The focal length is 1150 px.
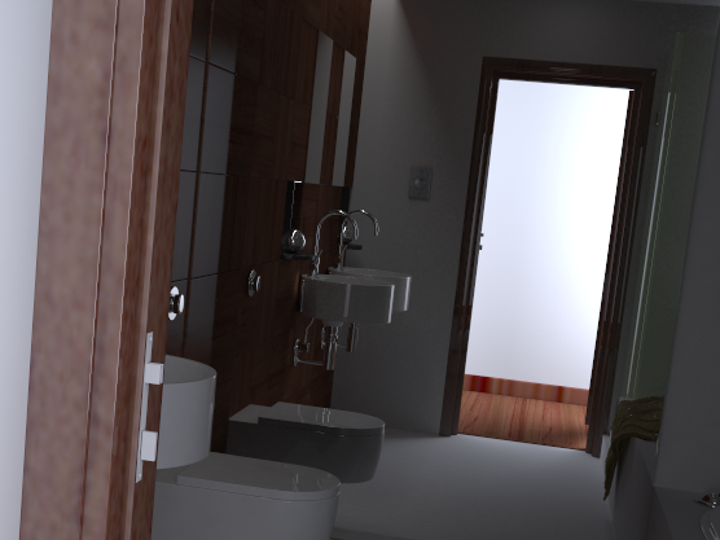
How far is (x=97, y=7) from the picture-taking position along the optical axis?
96cm

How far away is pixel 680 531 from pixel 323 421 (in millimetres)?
1178

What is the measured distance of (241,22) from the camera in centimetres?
367

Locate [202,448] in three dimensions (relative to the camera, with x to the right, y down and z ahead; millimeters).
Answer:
(-315, 357, 2267)

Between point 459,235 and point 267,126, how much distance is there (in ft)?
2.29

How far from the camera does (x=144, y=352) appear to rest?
1.00m

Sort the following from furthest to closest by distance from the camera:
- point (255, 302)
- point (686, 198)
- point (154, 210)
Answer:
1. point (255, 302)
2. point (686, 198)
3. point (154, 210)

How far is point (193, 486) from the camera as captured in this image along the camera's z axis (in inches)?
123

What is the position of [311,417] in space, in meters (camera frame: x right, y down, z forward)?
(-0.16, 0.48, 3.70)

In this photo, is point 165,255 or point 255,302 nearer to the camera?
point 165,255

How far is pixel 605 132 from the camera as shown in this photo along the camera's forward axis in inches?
138

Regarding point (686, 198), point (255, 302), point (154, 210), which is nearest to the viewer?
point (154, 210)

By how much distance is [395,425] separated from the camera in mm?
3656

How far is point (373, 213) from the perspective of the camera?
3.63m

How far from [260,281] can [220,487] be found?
82cm

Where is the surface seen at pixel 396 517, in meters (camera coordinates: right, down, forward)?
(0.12, 0.80, 3.67)

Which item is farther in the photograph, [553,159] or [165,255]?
[553,159]

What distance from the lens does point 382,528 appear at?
3.68 meters

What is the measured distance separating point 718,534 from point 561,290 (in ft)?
2.99

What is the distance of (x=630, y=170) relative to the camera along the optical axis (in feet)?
11.5

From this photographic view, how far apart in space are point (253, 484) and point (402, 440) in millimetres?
688

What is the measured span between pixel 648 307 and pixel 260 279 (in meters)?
1.21

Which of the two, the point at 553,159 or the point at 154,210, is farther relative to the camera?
the point at 553,159
